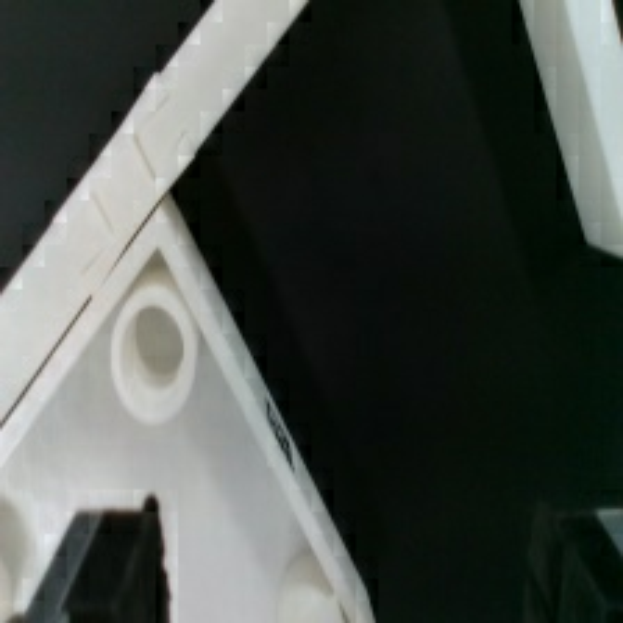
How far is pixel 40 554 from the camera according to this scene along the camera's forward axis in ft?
0.69

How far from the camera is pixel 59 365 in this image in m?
0.17

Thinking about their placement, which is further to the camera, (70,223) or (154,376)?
(154,376)

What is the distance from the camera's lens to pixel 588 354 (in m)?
0.26

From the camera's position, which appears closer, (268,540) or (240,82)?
(240,82)

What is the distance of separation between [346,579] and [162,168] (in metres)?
0.14

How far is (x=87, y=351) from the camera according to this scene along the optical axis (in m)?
0.20

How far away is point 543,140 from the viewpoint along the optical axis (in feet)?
0.77

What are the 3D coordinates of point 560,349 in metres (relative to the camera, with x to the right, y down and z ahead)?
(0.143, 0.014, 0.257)

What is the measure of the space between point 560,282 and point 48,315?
0.836 feet

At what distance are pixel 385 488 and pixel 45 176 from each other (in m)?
0.19

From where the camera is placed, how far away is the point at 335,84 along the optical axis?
0.688 ft

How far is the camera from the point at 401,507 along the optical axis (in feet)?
0.82

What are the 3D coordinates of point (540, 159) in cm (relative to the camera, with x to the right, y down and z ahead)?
(12.1, -4.4, 23.7)

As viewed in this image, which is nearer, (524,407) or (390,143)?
(390,143)

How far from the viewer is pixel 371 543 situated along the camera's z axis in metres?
0.25

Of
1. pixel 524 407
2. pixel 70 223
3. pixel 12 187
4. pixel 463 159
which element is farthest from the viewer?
pixel 524 407

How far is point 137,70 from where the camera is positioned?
0.628ft

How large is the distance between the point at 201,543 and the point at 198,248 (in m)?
0.09

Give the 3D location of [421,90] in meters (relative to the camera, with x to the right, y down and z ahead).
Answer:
(0.052, -0.060, 0.218)

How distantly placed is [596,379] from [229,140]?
22.9 centimetres

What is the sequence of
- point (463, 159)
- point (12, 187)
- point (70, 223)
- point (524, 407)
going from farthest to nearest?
point (524, 407) > point (463, 159) > point (12, 187) > point (70, 223)

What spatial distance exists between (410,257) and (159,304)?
12.4cm
